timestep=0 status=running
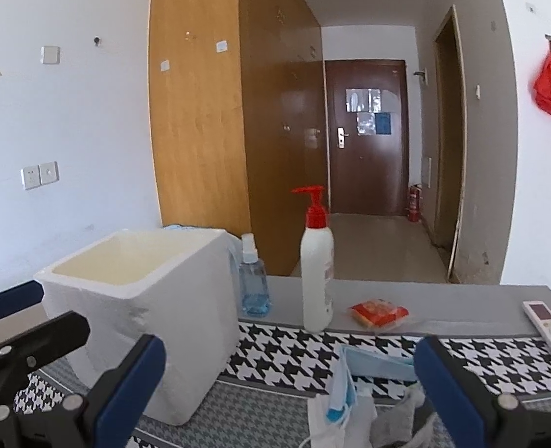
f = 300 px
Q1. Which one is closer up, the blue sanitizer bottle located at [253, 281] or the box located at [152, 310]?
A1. The box.

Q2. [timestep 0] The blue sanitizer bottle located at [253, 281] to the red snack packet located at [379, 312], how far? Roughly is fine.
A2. Roughly 19 centimeters.

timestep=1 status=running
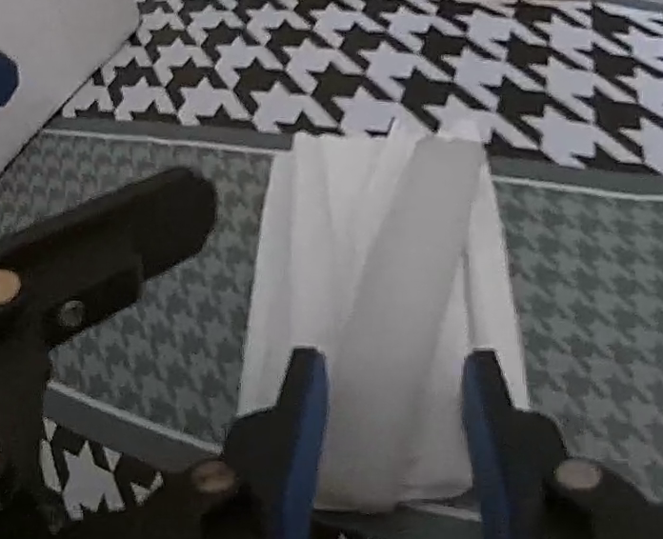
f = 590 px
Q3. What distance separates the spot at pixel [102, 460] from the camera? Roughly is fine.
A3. Roughly 14 centimeters.

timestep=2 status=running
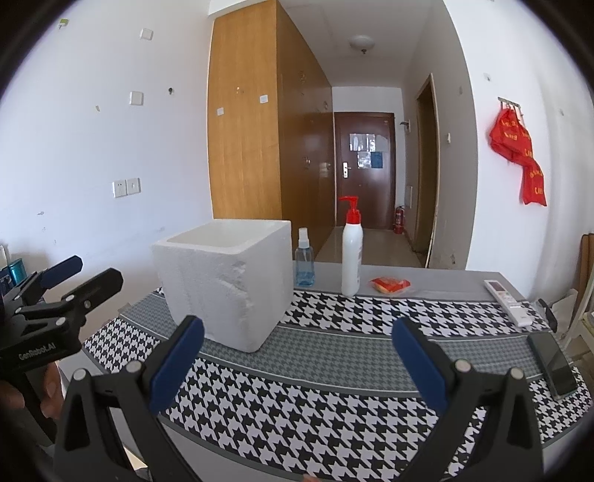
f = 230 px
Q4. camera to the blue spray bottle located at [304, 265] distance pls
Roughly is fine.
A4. Roughly 49 centimeters.

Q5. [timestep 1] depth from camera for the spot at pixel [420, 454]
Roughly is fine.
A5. Roughly 12 centimeters.

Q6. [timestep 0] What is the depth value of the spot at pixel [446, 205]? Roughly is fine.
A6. Roughly 245 centimeters.

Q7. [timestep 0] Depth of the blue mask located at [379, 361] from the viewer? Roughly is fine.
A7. Roughly 29 centimeters.

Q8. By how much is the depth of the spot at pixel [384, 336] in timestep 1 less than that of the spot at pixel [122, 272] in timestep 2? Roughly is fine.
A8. 82 centimeters.

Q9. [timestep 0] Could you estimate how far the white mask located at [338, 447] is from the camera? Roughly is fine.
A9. Roughly 21 centimeters.

